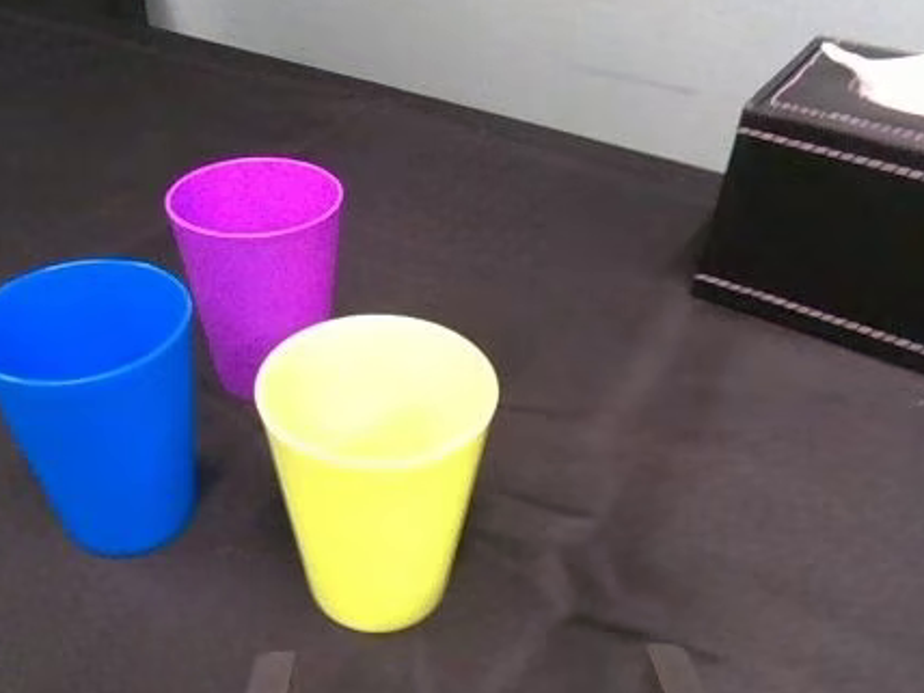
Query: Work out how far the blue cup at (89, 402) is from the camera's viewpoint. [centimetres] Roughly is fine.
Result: 23 cm
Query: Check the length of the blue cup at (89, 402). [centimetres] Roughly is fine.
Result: 9 cm
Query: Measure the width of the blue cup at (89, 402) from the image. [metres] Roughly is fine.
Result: 0.05 m
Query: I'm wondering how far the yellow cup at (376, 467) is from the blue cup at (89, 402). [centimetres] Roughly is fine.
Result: 8 cm
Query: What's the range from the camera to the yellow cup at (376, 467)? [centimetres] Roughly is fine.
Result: 20 cm
